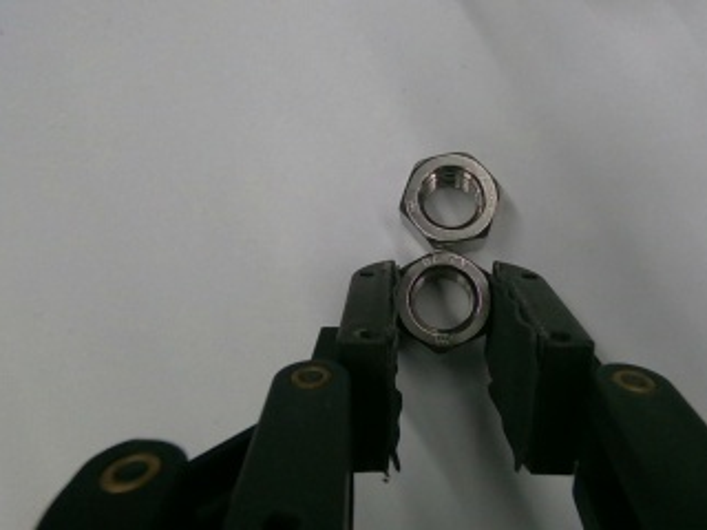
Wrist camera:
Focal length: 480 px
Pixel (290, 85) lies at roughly 5.2 in from the camera.
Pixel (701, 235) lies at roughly 4.2 in from the camera.
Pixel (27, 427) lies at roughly 4.8 in from the camera.
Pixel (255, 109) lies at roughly 5.2 in from the camera.
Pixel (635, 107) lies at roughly 4.5 in from the camera.
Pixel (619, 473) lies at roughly 2.1 in from the camera.
